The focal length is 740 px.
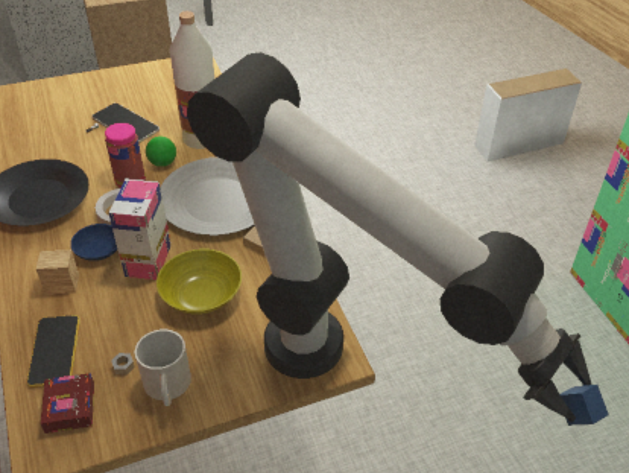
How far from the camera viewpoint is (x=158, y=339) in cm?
125.7

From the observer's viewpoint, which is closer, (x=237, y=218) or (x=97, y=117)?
(x=237, y=218)

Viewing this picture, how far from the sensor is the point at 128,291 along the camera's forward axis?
1421 mm

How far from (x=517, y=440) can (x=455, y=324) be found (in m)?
1.199

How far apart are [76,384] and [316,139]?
59.4cm

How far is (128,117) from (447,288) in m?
1.086

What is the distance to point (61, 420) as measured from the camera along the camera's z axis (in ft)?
3.912

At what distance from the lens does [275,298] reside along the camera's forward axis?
3.847 feet

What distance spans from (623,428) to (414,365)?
0.627 meters

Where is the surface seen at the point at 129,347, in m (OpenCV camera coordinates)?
(-0.322, 0.194, 1.328)

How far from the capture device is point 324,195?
39.28 inches

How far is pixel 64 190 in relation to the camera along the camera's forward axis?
1.613 meters

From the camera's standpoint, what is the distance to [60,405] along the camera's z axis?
121.1 cm

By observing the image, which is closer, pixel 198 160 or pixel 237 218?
pixel 237 218

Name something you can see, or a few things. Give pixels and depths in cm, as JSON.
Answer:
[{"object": "phone", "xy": [125, 116], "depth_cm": 179.7}, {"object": "box", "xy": [140, 228], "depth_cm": 134.6}, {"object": "ball", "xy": [161, 151], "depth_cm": 163.2}]

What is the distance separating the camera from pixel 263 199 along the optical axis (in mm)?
1069

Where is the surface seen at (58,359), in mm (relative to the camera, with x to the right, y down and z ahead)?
(-434, 210, 1300)

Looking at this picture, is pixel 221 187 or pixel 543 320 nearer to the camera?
pixel 543 320
